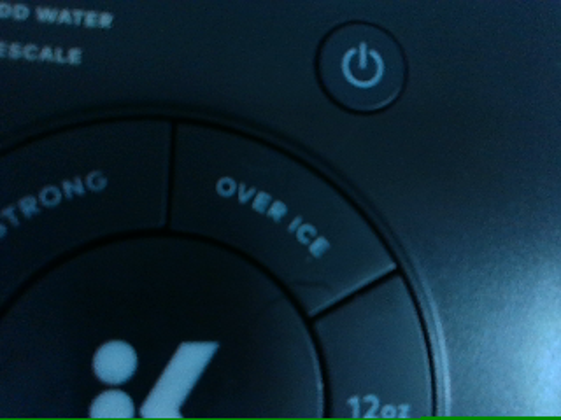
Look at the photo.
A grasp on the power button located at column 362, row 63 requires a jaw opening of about 1.2 cm.
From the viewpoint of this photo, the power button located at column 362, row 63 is 7.0 cm away.
